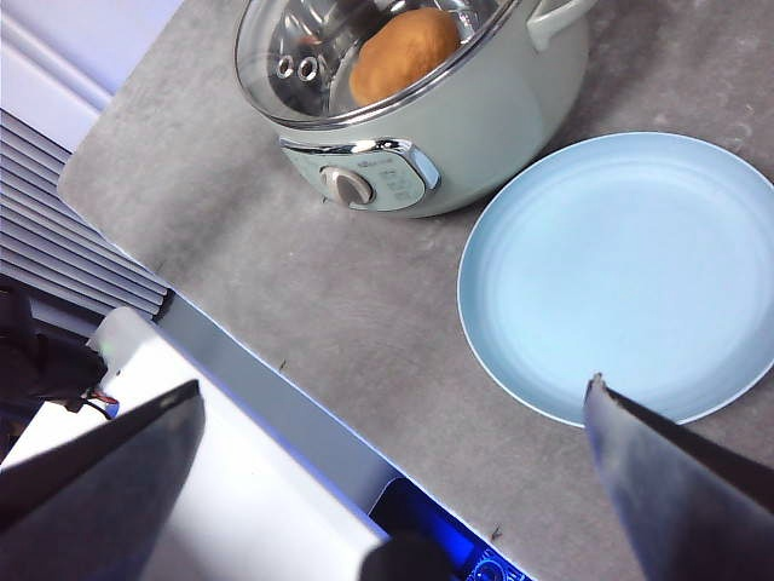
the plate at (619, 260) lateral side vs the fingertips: right
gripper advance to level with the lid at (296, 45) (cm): 37.1
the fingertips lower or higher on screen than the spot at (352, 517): higher
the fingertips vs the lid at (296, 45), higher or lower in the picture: lower
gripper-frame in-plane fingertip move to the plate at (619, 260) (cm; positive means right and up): [+14.7, -4.0]
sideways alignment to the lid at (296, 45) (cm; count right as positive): -8.0
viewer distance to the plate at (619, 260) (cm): 35.8
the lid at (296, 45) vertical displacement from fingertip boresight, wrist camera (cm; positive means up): +9.6
